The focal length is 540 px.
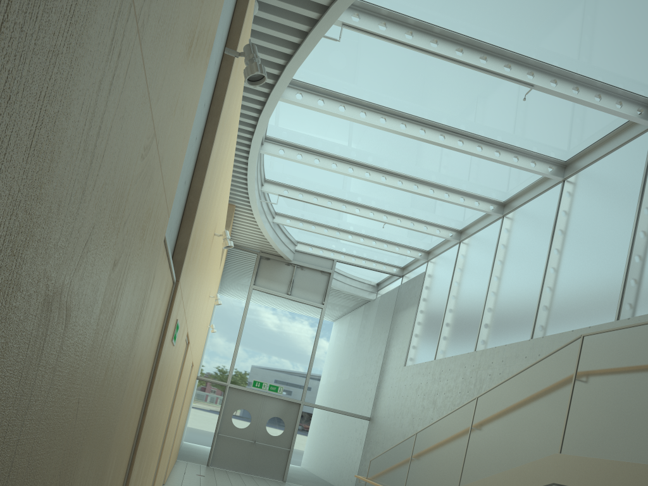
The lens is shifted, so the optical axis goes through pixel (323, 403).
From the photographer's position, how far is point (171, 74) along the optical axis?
4.87 feet

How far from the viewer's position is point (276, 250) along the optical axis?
13331mm

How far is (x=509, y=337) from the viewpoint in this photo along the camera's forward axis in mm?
8666

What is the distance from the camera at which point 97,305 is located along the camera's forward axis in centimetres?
127

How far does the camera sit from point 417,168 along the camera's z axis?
9.03 meters

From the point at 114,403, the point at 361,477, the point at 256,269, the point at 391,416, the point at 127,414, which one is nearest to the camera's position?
the point at 114,403

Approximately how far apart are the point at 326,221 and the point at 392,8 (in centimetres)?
671

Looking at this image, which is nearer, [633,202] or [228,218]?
[633,202]

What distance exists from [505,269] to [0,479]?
31.1 feet

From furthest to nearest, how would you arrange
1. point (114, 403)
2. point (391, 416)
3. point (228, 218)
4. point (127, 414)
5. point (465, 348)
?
point (391, 416) → point (228, 218) → point (465, 348) → point (127, 414) → point (114, 403)

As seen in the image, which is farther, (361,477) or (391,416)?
(391,416)

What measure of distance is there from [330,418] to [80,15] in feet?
44.7

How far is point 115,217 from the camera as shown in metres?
1.24

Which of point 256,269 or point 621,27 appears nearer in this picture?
point 621,27

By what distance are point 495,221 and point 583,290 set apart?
11.8 ft

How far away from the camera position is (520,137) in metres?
7.64

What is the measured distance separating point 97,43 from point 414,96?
287 inches

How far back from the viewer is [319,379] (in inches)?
563

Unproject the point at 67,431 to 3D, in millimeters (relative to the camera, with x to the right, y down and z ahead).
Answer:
(-610, 65, 1277)

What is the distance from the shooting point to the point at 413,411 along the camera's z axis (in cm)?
1174

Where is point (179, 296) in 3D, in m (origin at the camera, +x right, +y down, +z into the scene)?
(-0.90, -0.67, 3.34)

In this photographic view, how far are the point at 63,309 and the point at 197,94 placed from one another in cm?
143

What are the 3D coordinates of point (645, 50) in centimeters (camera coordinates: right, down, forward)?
(338, -372, 565)
